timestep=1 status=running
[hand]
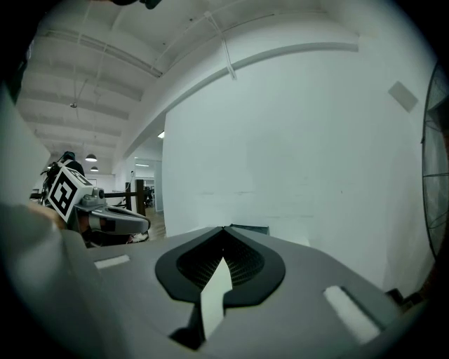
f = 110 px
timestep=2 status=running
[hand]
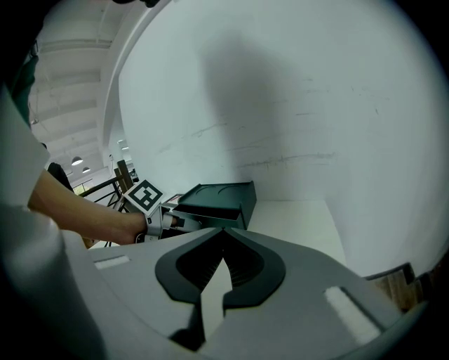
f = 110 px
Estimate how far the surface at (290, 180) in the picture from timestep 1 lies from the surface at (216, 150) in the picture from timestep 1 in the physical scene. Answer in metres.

0.523

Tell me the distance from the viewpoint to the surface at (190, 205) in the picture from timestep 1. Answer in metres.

0.862

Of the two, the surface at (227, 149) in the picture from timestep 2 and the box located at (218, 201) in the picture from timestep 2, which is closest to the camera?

box located at (218, 201) in the picture from timestep 2

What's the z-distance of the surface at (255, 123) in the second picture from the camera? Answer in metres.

0.282

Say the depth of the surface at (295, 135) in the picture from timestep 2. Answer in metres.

0.245

